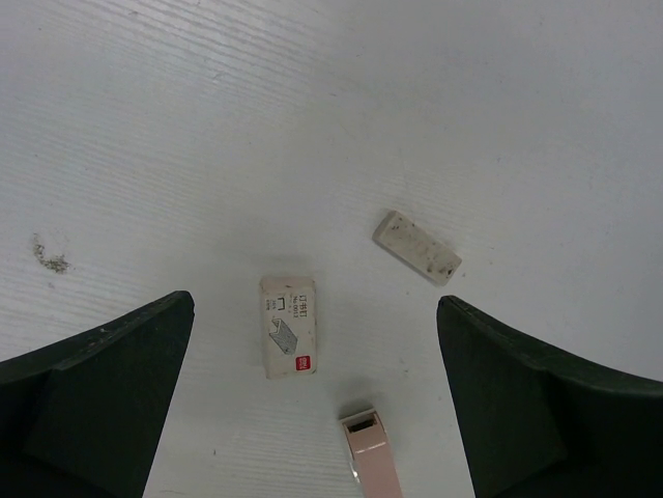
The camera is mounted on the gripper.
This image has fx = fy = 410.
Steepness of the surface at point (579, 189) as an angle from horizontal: 0 deg
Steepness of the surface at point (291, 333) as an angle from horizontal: 2 deg
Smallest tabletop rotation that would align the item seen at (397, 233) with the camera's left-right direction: 35 deg
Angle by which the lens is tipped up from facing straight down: 18 deg
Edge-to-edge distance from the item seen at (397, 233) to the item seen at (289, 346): 1.6 inches
